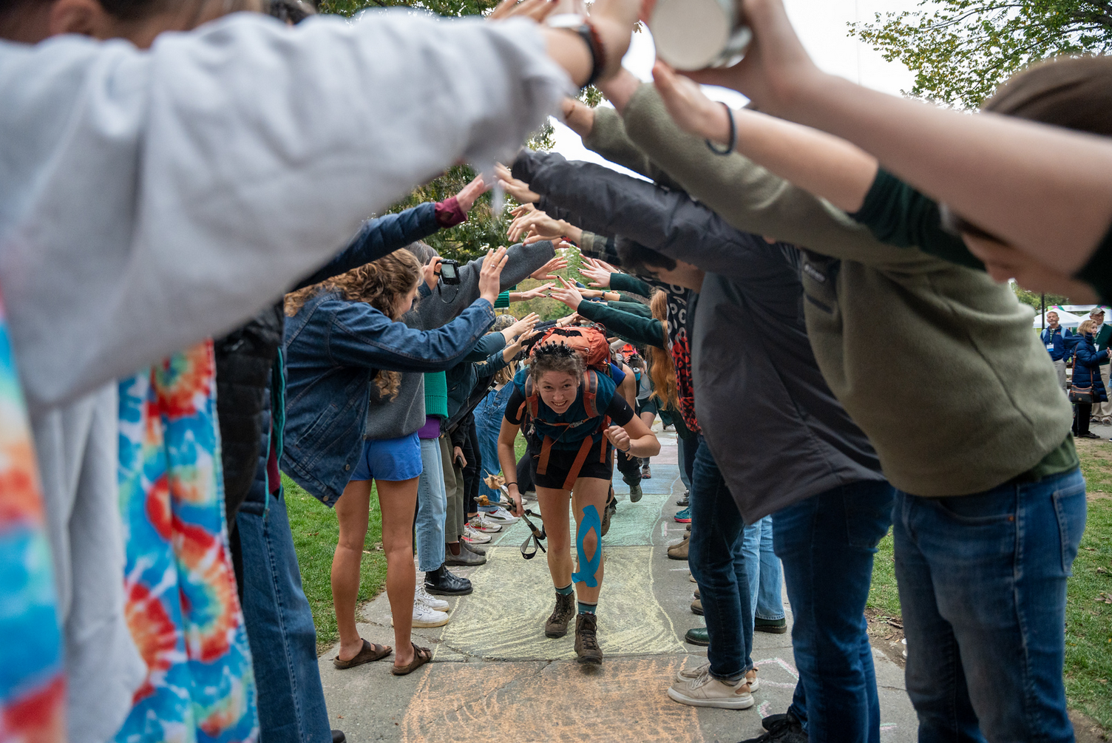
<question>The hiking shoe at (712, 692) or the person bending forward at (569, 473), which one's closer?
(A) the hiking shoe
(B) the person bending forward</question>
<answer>A</answer>
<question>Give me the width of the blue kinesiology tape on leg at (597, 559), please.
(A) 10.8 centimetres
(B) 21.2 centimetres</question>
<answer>A</answer>
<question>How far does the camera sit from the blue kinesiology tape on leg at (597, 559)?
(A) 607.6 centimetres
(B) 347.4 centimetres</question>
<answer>B</answer>
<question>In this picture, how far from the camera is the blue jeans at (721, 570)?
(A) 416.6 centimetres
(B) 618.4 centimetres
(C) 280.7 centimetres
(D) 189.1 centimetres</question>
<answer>C</answer>
